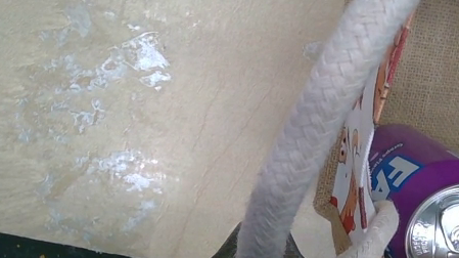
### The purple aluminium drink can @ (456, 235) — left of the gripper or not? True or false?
false

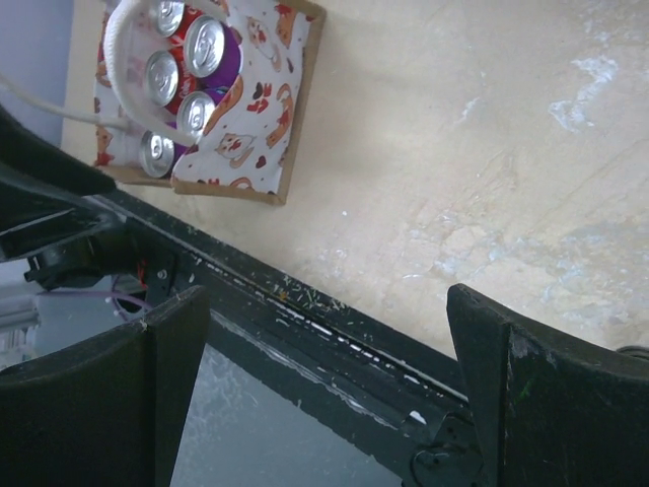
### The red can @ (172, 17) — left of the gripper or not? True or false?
true

